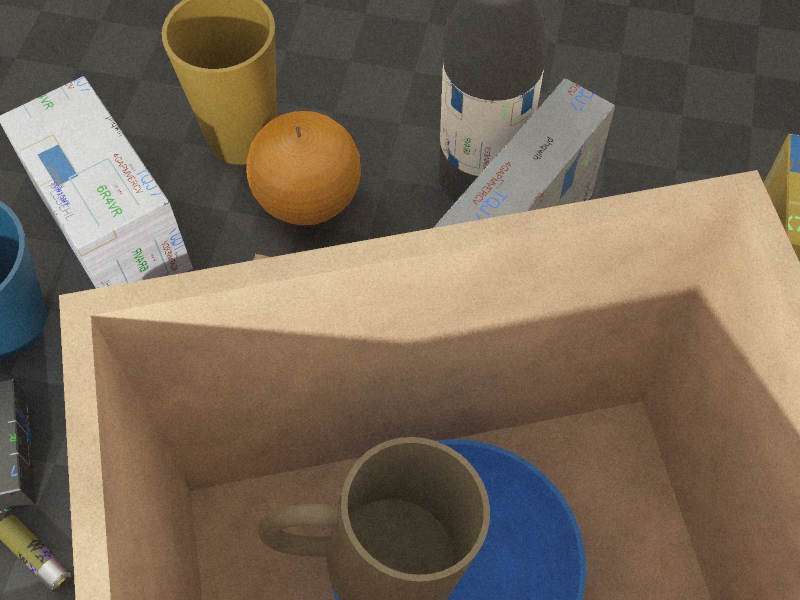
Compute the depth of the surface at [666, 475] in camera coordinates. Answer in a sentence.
The depth is 613 mm.
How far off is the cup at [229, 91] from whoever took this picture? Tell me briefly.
About 649 mm from the camera.
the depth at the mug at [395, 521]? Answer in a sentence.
The camera is 554 mm from the mug at [395, 521].
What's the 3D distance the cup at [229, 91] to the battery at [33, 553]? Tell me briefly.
296 mm or so.
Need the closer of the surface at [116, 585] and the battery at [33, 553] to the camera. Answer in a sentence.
That's the surface at [116, 585].
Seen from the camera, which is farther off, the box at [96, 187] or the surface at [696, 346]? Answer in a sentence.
The box at [96, 187] lies farther out.
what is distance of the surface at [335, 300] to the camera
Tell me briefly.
Looks like 451 mm.
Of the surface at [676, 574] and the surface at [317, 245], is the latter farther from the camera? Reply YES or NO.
YES
